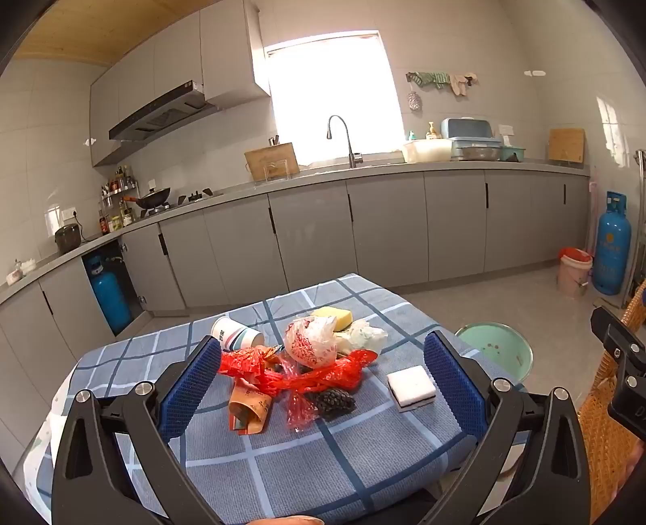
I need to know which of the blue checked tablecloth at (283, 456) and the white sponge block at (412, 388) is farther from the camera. the white sponge block
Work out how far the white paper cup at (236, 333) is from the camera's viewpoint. 42.6 centimetres
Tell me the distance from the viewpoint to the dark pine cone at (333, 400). 28.6 centimetres
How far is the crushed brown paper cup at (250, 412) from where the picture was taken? 29.2 centimetres
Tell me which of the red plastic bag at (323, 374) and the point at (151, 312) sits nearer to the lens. the red plastic bag at (323, 374)
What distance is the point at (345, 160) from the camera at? 172.5 centimetres
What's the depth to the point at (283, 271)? 146.3 centimetres
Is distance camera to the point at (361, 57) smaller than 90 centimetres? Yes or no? no
